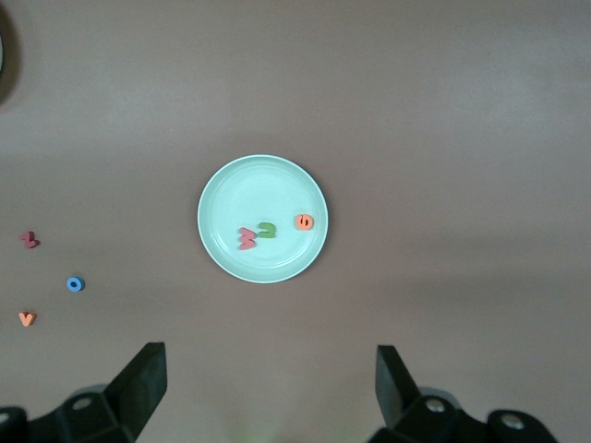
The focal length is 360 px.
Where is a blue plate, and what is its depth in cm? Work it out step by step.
Pixel: (257, 189)
Opposite edges: (198, 219), (327, 219)
Apparent size = 327 - 198 = 129 px
Real size ≈ 19.8 cm
Distance from the camera = focal length · real size / apparent size = 360 · 19.8 / 129 = 55.3 cm
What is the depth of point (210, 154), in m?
0.553
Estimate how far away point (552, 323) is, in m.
0.579
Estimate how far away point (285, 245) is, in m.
0.569
